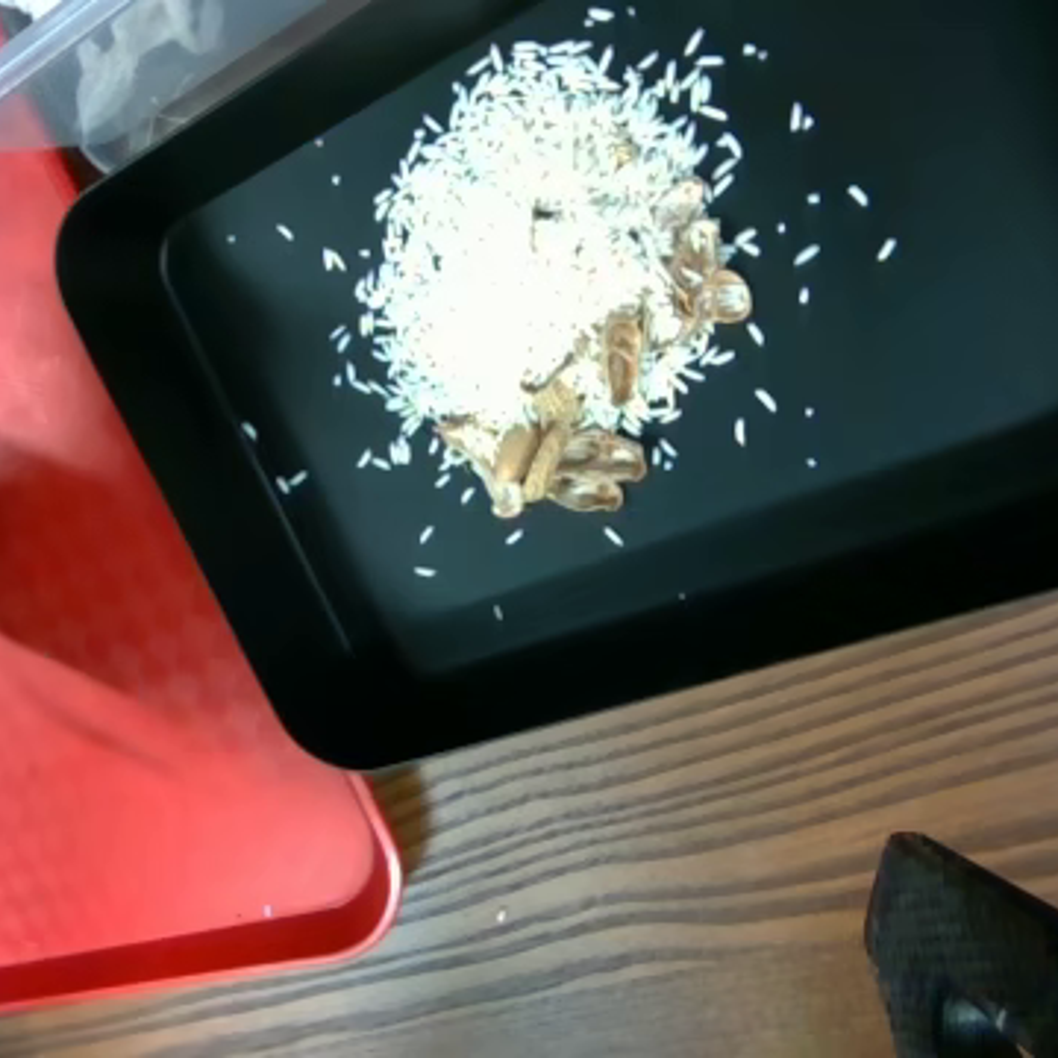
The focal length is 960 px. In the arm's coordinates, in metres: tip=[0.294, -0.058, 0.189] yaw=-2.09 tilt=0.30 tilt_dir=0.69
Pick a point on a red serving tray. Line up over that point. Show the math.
Red serving tray: at (174, 856)
Spot straight below the gripper: (604, 443)
Error right in the image ≈ -0.159 m
Error up in the image ≈ -0.185 m
Image right, in the arm's axes = (cos(yaw), sin(yaw)) = (cos(-2.09), sin(-2.09)) = (-0.496, -0.868)
Image up, in the arm's axes = (-sin(yaw), cos(yaw)) = (0.868, -0.496)
Move = error right * image right + error up * image up = -0.159 * (-0.496, -0.868) + (-0.185) * (0.868, -0.496) = (-0.082, 0.230) m
Target = tip + move = (0.294, -0.058) + (-0.082, 0.230) = (0.212, 0.172) m
Length of the move = sqrt((-0.082)^2 + 0.230^2) = 0.244 m
Lined up already (within 0.02 m)? 0.244 >= 0.02, so no
